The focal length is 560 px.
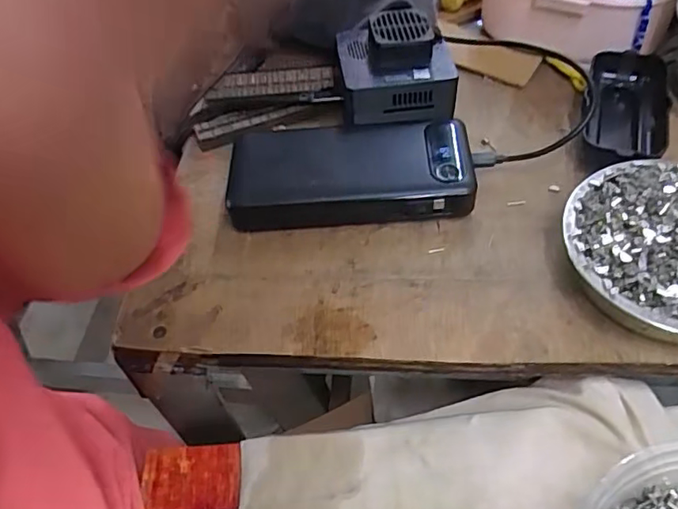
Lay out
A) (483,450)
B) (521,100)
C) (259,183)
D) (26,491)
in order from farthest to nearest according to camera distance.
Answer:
(521,100) → (259,183) → (483,450) → (26,491)

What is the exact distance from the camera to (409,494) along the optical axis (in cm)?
27.4

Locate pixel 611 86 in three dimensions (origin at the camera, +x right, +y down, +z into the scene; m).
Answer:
(0.202, -0.123, 0.415)

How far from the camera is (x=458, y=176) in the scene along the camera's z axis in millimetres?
343

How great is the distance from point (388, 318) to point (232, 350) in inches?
3.46

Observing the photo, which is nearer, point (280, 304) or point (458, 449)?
point (458, 449)

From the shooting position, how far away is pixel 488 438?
29.4 centimetres

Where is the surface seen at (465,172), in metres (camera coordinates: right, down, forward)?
(0.078, -0.050, 0.344)

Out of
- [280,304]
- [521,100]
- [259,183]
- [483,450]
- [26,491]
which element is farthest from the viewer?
[521,100]

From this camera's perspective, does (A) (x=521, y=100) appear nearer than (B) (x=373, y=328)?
No

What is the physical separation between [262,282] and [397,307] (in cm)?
8.2

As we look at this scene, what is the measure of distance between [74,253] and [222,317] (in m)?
0.121

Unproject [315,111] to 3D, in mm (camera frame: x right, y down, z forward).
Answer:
(-16, -100, 405)

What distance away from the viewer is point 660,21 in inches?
15.73

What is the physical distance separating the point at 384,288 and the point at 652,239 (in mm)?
148

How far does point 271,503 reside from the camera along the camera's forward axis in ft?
0.913

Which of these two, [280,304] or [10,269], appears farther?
[280,304]

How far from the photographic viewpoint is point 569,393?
0.302 m

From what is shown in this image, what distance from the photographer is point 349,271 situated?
332 mm

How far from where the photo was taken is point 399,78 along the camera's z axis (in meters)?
0.375

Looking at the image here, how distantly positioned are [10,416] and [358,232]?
0.696ft

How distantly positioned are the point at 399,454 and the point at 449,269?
0.111m

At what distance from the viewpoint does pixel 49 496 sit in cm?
21.8
